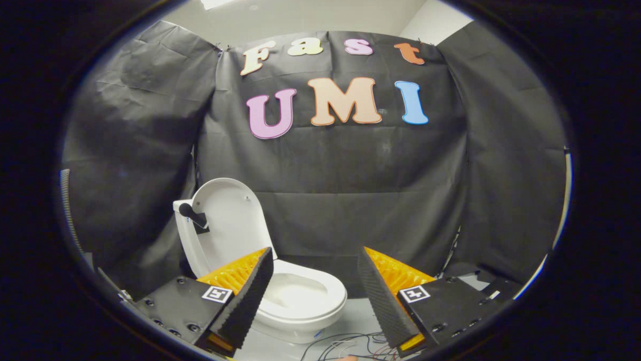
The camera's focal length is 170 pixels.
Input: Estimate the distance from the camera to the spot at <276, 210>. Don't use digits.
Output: Eighty-one centimetres
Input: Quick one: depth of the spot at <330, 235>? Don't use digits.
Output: Seventy-nine centimetres
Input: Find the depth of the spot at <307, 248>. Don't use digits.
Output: Eighty centimetres
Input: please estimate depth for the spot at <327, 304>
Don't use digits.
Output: Thirty-six centimetres
